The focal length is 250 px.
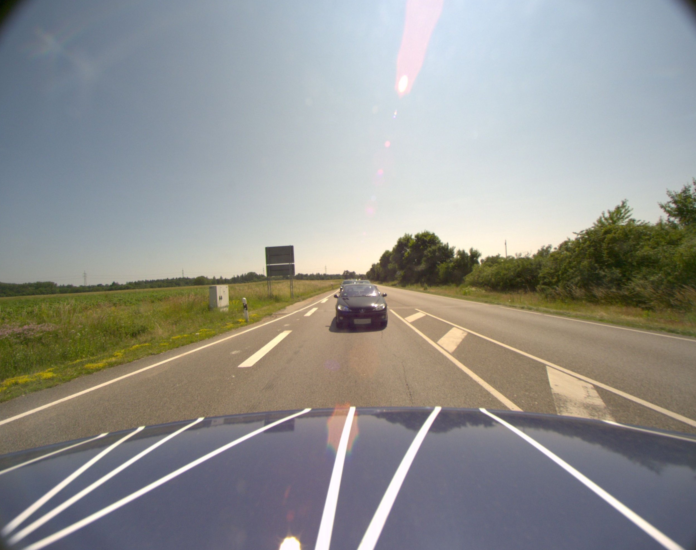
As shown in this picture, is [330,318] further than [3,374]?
Yes

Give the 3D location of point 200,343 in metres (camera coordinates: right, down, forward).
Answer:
(-4.12, 1.91, 7.09)

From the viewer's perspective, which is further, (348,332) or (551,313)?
(551,313)

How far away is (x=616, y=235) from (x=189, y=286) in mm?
77805

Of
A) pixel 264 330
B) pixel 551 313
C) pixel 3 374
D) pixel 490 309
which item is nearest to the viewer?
pixel 3 374

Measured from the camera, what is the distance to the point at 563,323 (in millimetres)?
8226

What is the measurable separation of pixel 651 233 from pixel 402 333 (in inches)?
589

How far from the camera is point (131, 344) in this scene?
7.29 m

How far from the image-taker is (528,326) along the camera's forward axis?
792 cm

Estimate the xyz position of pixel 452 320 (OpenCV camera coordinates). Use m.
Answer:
(3.93, 1.70, 9.36)

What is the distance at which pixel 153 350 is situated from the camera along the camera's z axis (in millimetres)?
6485

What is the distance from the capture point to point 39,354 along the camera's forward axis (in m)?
5.73

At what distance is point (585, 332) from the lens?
684 cm

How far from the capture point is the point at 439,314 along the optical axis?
431 inches

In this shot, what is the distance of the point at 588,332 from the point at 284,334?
871cm

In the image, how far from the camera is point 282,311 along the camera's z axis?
1375 centimetres

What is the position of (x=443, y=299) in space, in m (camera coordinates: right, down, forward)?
(6.82, 1.73, 17.79)

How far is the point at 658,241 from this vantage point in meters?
12.7

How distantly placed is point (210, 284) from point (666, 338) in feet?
245

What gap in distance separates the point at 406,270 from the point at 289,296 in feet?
118

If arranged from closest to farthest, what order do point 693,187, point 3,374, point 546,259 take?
1. point 3,374
2. point 693,187
3. point 546,259

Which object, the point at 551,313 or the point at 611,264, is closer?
the point at 551,313

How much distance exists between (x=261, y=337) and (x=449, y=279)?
29.2m
